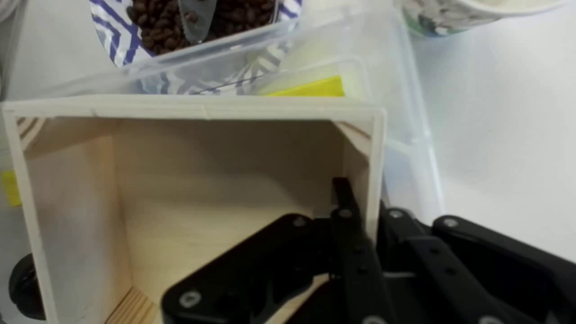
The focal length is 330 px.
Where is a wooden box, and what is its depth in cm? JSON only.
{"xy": [159, 174], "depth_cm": 17.4}
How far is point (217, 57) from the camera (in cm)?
24.4
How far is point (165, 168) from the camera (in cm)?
17.3
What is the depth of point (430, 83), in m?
0.248
